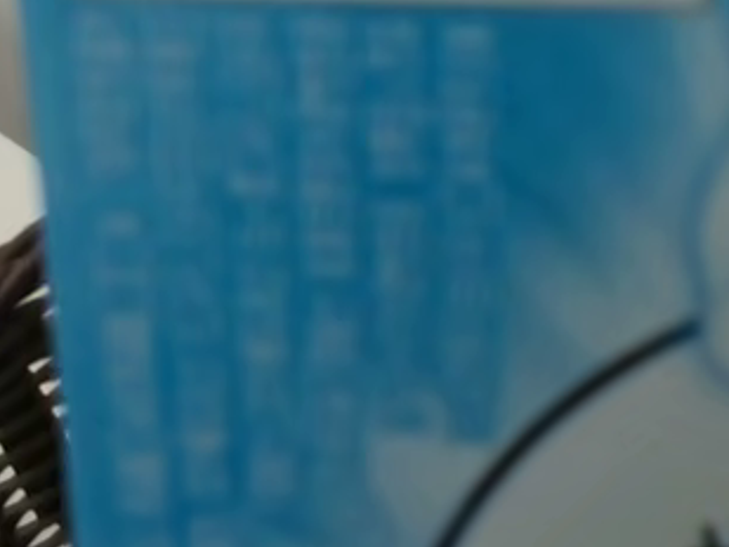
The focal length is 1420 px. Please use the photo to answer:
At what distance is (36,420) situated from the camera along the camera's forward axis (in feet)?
0.908

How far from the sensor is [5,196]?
0.465 m

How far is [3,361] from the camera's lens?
10.53 inches

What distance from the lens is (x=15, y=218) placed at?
0.456 metres

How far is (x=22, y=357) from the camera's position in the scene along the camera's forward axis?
27.0 cm
